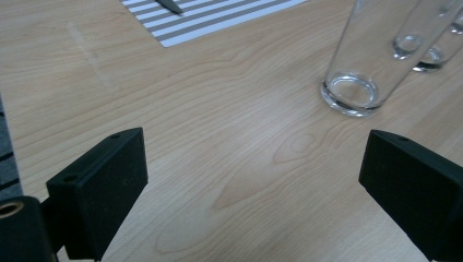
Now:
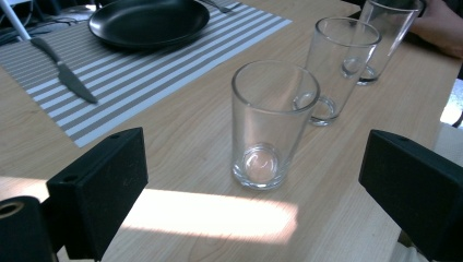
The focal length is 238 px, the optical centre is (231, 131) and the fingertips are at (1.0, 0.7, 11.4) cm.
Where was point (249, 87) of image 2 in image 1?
out of view
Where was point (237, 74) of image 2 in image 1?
out of view
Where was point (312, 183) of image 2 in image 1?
[410, 121]
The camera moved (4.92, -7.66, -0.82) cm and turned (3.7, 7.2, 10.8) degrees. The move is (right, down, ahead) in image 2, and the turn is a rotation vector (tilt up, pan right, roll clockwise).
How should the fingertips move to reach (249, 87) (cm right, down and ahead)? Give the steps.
Match in image 1: out of view, so can't triangulate
Depth ~ 20.2 cm
Right of the camera = (x - centre x) * depth / focal length = (249 - 231) * 20.2 / 238 = 1.5 cm
Down from the camera = (y - centre y) * depth / focal length = (87 - 131) * 20.2 / 238 = -3.7 cm
From the fingertips = (right, down, depth) - fingertips = (1.5, -3.7, 20.2) - (1.0, 0.7, 11.4) = (0.5, -4.4, 8.8) cm
Is that point where the fingertips would close? no
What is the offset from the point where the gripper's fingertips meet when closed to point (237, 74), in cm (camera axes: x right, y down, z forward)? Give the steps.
Match in image 1: out of view, so can't triangulate
Depth ~ 17.8 cm
Right of the camera = (x - centre x) * depth / focal length = (237 - 231) * 17.8 / 238 = 0.4 cm
Down from the camera = (y - centre y) * depth / focal length = (74 - 131) * 17.8 / 238 = -4.3 cm
From the fingertips = (right, down, depth) - fingertips = (0.4, -4.3, 17.8) - (1.0, 0.7, 11.4) = (-0.6, -5.0, 6.4) cm
Is that point where the fingertips would close? no
